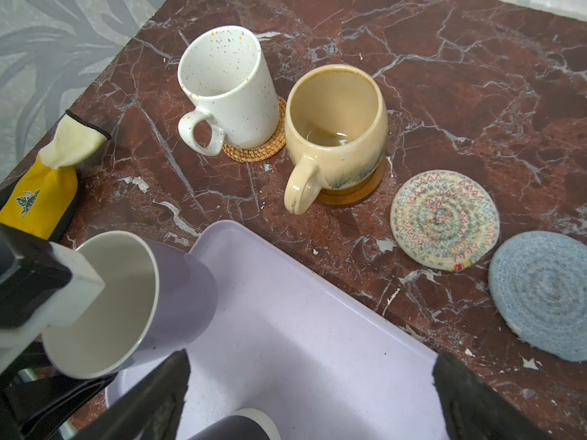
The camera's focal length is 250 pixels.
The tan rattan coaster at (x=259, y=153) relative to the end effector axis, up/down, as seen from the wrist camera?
0.018 m up
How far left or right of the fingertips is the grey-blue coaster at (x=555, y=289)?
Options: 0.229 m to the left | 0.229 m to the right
0.229 m to the right
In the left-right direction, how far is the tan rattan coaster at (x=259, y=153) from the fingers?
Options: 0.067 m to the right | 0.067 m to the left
0.067 m to the left
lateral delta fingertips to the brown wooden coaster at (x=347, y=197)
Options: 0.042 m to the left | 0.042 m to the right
0.042 m to the right
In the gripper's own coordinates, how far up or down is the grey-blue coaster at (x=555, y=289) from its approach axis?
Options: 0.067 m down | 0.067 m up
0.067 m down
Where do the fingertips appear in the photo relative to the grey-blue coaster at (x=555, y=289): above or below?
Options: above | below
below
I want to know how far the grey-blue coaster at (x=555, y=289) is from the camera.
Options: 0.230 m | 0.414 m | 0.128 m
0.230 m
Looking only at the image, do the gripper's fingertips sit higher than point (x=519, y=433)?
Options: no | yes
yes
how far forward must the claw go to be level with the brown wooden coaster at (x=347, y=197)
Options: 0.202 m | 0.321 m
0.202 m
